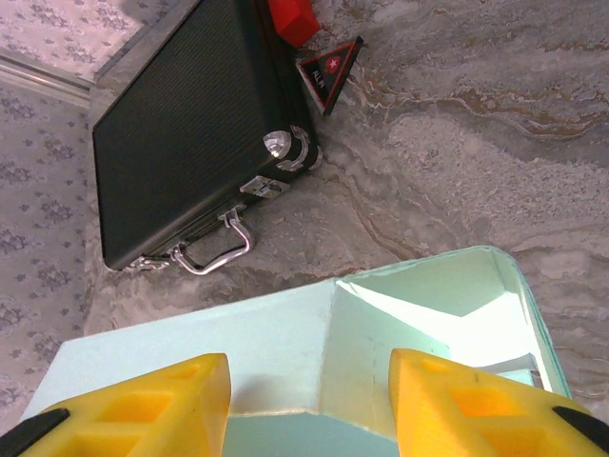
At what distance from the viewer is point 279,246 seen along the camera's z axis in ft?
1.153

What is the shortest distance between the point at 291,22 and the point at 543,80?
0.697ft

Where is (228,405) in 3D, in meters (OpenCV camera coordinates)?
(-0.020, 0.045, 0.094)

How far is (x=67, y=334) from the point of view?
2.016ft

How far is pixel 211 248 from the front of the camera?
0.414 meters

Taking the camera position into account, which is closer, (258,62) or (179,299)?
(258,62)

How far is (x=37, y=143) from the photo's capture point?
2.119 feet

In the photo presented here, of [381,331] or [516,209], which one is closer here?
[381,331]

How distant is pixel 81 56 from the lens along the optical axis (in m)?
0.642

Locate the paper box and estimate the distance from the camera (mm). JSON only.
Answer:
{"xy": [276, 333], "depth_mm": 104}

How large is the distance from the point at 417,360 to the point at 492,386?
16 mm

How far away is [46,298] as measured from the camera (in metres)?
0.603

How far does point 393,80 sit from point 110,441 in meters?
0.297

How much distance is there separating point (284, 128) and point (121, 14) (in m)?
0.456

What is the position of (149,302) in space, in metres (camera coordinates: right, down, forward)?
(-0.204, 0.096, 0.484)

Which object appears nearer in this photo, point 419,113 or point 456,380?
point 456,380

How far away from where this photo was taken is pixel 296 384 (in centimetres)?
9.0

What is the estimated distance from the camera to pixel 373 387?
9.7cm

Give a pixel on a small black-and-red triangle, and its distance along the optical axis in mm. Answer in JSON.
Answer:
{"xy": [331, 71], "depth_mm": 324}
